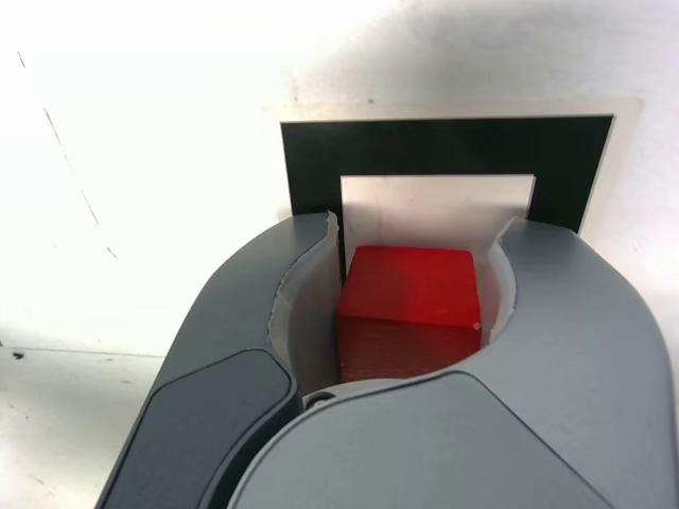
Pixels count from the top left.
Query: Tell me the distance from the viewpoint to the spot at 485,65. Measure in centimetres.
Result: 11.3 cm.
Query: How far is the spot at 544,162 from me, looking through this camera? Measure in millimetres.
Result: 126 mm.
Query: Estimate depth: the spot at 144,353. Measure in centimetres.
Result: 19.9 cm.
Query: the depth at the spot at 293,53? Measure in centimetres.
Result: 11.7 cm.
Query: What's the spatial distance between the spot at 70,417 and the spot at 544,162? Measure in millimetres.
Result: 275 mm.
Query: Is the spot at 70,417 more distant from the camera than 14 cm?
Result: Yes.
